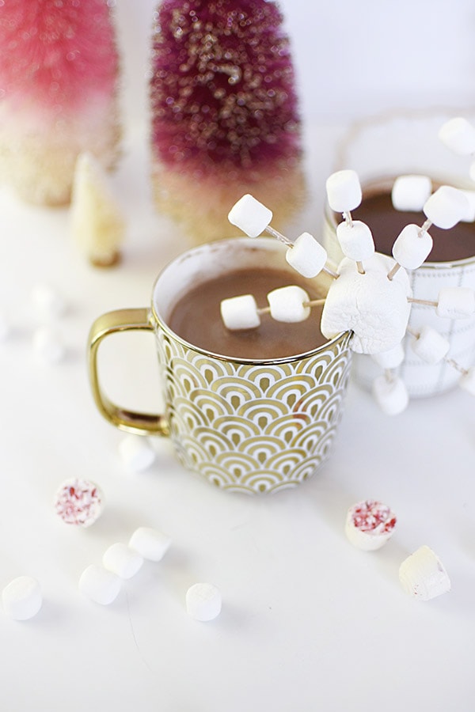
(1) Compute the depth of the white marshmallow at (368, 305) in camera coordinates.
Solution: About 48.3 centimeters from the camera.
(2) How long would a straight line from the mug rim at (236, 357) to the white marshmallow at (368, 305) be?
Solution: roughly 6.3 centimeters
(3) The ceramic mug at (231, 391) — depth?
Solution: It's 51.0 centimeters away.
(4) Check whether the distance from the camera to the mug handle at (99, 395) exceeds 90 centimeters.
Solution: No.
